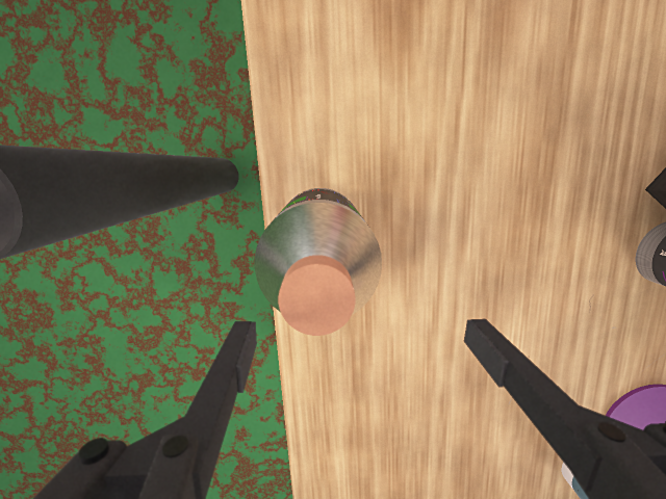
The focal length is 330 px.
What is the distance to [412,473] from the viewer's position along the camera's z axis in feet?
1.111

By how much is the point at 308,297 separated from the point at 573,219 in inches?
10.27

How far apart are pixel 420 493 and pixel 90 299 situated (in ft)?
3.278

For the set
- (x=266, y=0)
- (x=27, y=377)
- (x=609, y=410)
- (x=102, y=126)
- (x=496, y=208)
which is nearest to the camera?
(x=266, y=0)

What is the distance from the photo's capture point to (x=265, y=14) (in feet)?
0.764

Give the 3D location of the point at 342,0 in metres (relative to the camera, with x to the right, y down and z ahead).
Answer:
(0.007, -0.175, 0.232)

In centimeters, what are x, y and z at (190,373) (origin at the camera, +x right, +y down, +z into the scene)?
(-43.7, 38.2, 101.9)

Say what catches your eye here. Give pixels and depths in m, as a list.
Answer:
- bottle (317, 278): 0.127 m
- coaster (641, 406): 0.321 m

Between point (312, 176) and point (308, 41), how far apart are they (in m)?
0.095

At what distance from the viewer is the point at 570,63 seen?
0.809ft

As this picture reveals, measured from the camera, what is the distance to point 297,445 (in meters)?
0.326

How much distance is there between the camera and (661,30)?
0.796ft

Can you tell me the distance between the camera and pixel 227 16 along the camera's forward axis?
0.783m

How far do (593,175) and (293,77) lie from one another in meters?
0.249

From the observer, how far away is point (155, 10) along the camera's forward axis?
2.547 ft

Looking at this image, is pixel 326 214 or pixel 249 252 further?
pixel 249 252

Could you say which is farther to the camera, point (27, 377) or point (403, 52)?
point (27, 377)

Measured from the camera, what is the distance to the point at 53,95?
2.673 feet
